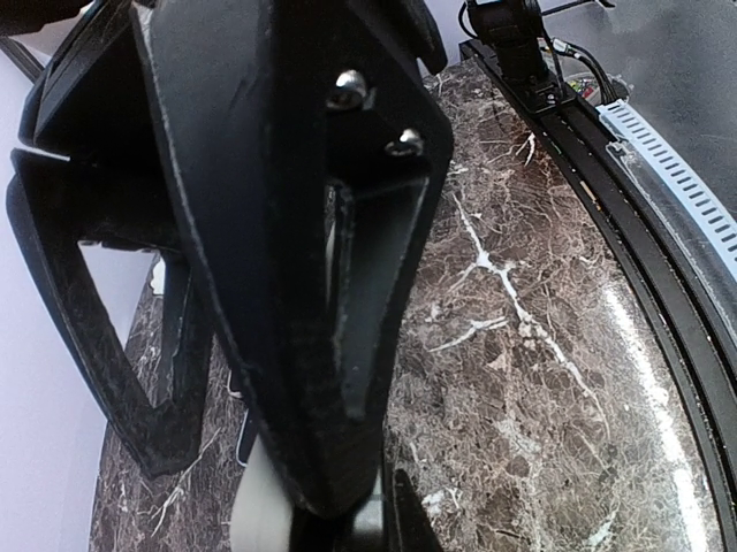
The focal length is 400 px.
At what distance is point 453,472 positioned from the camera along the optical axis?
0.859 feet

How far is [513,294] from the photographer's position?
32.0 centimetres

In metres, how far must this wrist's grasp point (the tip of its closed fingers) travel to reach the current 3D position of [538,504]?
0.200

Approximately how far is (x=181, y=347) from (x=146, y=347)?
56.0cm

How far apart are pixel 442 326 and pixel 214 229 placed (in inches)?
12.33

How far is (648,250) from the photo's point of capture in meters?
0.273

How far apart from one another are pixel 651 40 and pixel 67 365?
1.038m

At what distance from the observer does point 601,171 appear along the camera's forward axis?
341 mm

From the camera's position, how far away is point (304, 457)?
53 mm

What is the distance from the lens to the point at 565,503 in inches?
8.26

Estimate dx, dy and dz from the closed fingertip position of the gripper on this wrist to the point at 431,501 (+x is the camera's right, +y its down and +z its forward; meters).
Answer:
(0.051, 0.111, 0.164)

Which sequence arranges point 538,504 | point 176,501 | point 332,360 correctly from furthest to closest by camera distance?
point 176,501, point 538,504, point 332,360

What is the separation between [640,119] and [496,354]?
0.320 metres

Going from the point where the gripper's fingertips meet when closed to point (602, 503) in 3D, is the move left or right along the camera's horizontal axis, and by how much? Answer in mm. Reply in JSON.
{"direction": "right", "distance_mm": 158}

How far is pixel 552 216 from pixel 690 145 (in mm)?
184

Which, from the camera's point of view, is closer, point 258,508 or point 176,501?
point 258,508

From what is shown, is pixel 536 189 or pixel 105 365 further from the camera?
pixel 536 189

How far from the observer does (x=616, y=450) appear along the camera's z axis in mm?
211

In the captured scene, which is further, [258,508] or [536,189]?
[536,189]

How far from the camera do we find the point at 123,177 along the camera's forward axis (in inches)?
3.18

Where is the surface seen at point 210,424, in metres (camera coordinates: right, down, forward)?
(-0.168, 0.166, 0.402)

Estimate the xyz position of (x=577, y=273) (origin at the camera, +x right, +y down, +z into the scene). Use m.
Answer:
(0.184, -0.004, 0.299)

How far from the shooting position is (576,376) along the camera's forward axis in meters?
0.255

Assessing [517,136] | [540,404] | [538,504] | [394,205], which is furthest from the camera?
[517,136]

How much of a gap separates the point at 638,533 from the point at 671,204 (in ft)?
0.896

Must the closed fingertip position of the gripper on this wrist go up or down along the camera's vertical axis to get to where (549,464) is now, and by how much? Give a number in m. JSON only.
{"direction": "down", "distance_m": 0.075}

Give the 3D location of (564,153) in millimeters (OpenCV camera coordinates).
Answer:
(226, -137, 381)
